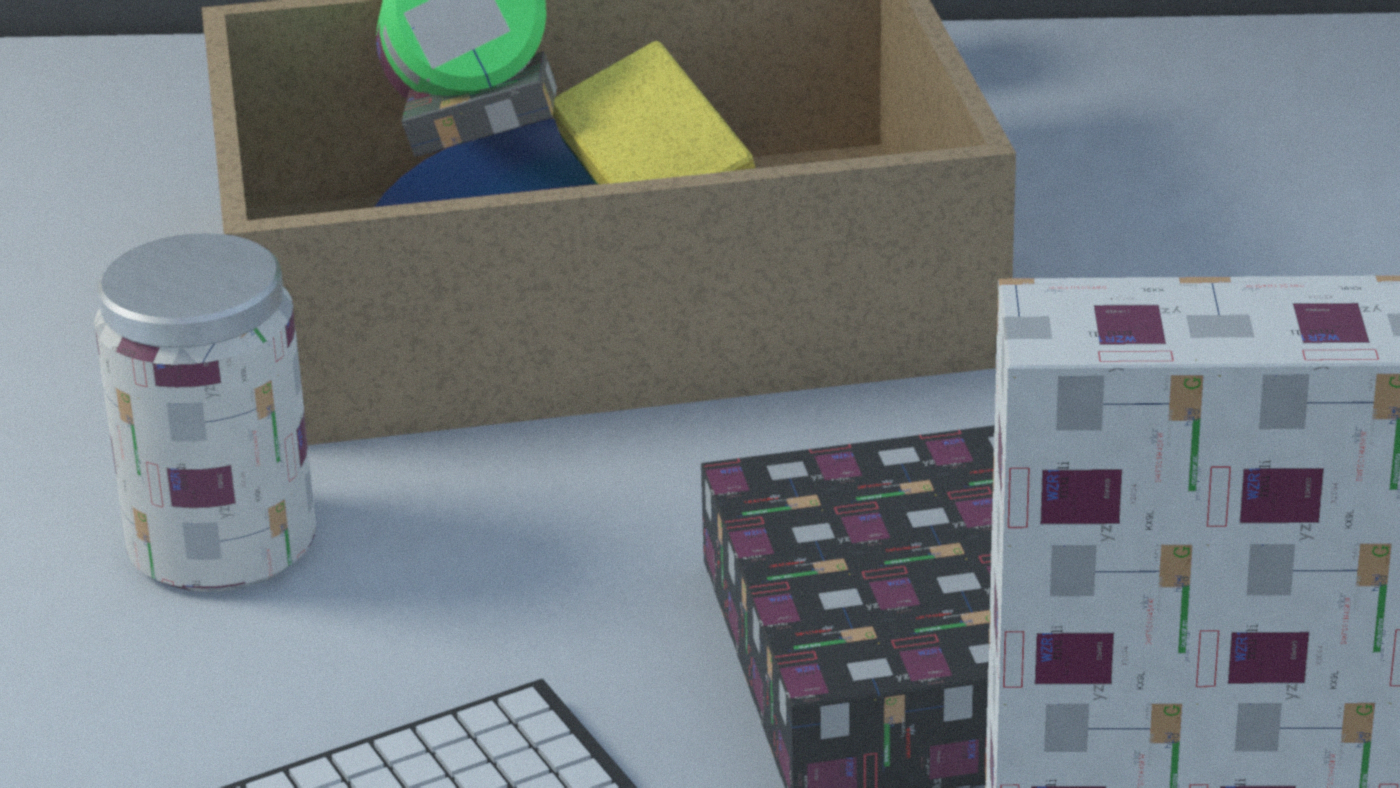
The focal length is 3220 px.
### Distance to point (623, 12) exceeds distance to the jar at (205, 411) by how much (m)?
roughly 0.35 m

### Depth of point (228, 625) from the viewer (m)?
roughly 1.44 m

### camera to the box at (480, 110) distance pls
Report lengths in m.
roughly 1.62 m

### From where this photo was taken, how far away is point (750, 228) (m)?
roughly 1.54 m

### please estimate depth for the sponge at (645, 123)
Report lengths in m.
roughly 1.63 m

### Is point (718, 315) more distant from the camera than 3.2 m? Reply YES or NO.
NO

### Ranking point (140, 593) and point (1271, 99) by distance from the camera, which comes out farther?
point (1271, 99)

